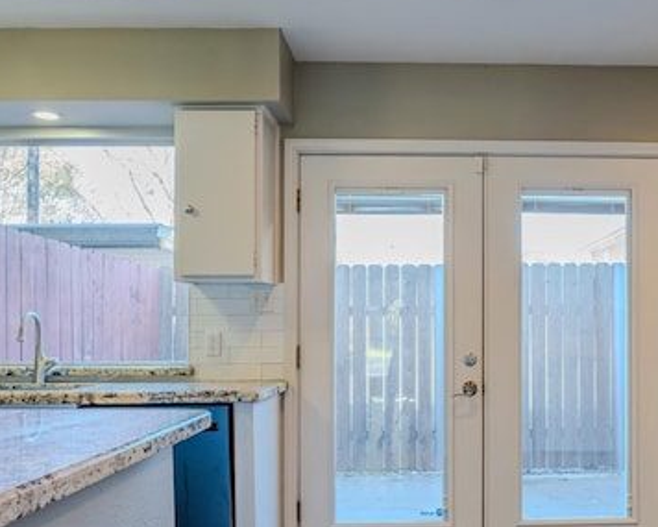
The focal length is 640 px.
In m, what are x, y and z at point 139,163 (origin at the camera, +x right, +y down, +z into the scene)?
(-0.89, -0.47, 3.34)

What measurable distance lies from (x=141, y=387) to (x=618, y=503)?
2244mm

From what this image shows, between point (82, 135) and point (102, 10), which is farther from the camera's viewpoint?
point (82, 135)

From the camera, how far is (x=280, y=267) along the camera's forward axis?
3.08m

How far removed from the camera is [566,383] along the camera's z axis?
2.91 m

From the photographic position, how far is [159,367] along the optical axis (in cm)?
310

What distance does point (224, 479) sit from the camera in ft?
8.20

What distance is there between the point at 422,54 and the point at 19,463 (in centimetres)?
249

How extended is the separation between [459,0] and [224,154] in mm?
1129

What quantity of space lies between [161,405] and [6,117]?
1.59 m

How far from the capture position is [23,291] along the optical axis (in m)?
3.32

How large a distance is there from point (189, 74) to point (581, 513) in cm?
264

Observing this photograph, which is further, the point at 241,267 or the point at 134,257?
the point at 134,257

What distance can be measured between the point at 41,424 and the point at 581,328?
2331 mm

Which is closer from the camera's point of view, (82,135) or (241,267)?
(241,267)

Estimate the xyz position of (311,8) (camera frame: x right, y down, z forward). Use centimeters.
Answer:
(-5, -99, 268)

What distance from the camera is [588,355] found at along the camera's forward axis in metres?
2.91

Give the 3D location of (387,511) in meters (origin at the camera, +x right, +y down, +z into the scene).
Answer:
(0.28, 1.18, 2.94)

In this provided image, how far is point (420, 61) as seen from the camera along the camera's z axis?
10.1ft

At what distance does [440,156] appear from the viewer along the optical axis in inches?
120

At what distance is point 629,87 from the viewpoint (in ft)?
9.82
